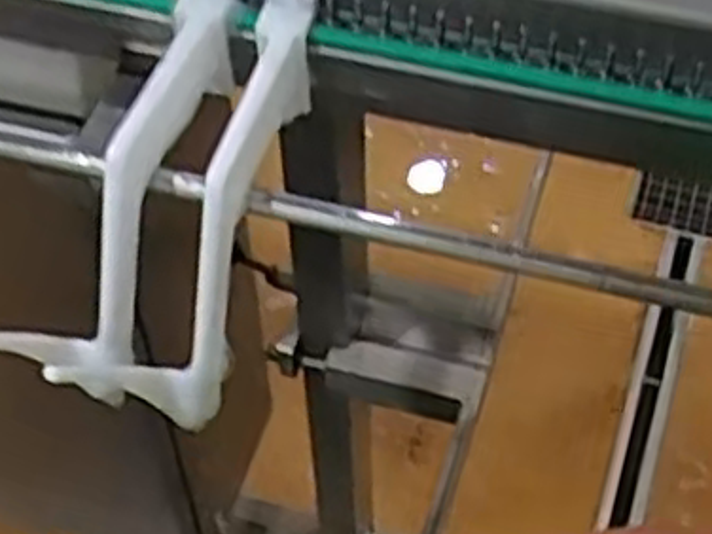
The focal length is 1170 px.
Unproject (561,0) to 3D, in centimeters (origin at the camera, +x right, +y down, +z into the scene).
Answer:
(9.1, -11.8, 52.4)

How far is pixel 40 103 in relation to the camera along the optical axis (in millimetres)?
704

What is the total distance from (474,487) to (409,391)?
836 mm

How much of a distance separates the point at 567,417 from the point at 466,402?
2.898 ft

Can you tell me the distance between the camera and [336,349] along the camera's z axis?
90.9cm

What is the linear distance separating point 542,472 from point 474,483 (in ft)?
0.38

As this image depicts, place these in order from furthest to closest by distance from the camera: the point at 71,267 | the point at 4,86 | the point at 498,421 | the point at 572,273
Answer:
the point at 498,421 > the point at 71,267 > the point at 4,86 > the point at 572,273

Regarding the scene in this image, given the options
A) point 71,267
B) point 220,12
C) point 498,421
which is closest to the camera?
point 220,12

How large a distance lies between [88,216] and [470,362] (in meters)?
0.32

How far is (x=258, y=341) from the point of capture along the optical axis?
95.5 centimetres

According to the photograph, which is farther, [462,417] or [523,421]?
[523,421]

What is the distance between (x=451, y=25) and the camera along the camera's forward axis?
1.764 ft

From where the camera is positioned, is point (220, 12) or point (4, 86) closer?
point (220, 12)

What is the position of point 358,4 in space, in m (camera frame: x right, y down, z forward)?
(0.001, -0.121, 0.548)

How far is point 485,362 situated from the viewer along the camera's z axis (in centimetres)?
92.8

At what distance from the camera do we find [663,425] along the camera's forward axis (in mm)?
1693

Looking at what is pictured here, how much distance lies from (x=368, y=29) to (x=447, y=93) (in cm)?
5.1

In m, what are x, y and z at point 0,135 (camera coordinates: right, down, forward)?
(-0.219, -0.081, 0.732)

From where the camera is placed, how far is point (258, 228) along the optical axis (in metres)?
0.88

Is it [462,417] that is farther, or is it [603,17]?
[462,417]

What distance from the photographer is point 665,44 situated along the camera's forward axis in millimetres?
514

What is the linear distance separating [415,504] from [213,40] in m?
1.20

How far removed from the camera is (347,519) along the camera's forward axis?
1.26 meters
